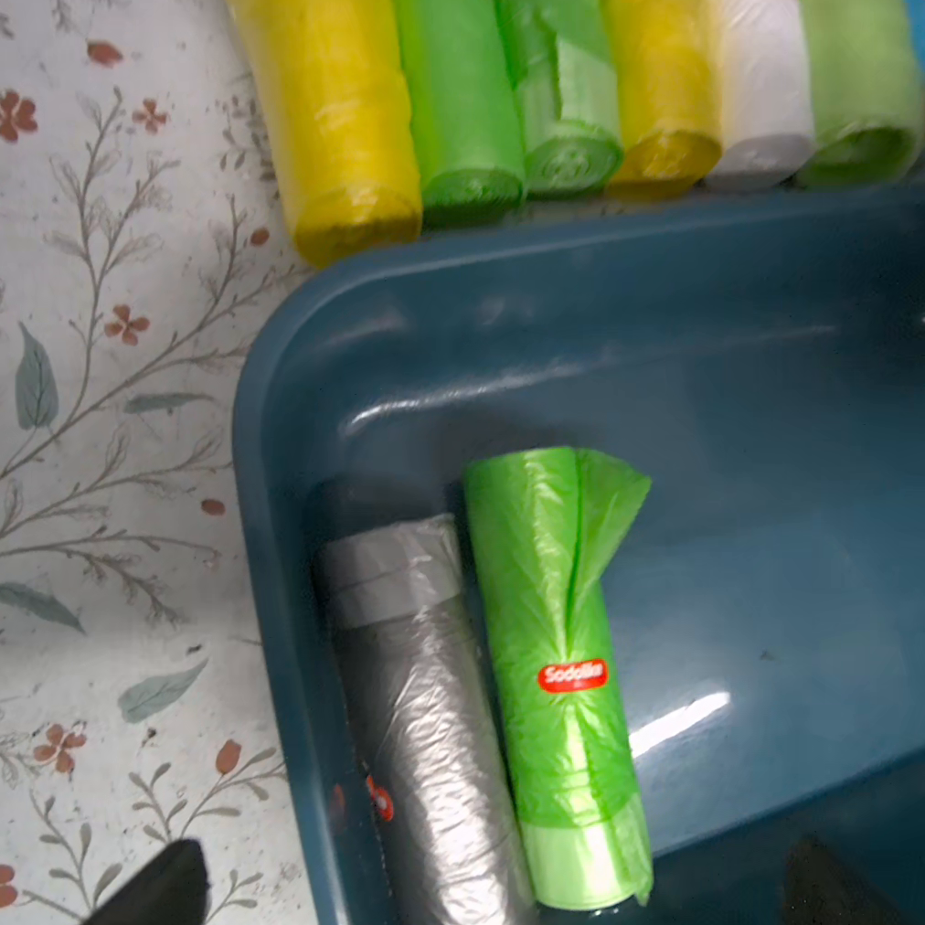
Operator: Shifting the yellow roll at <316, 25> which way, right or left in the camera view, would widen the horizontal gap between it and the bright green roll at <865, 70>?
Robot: Left
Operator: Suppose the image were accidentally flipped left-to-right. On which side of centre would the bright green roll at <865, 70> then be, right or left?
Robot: Left
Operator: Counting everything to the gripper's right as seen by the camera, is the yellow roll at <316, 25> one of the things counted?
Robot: No
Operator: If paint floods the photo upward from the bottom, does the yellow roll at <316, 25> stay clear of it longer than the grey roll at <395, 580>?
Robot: Yes
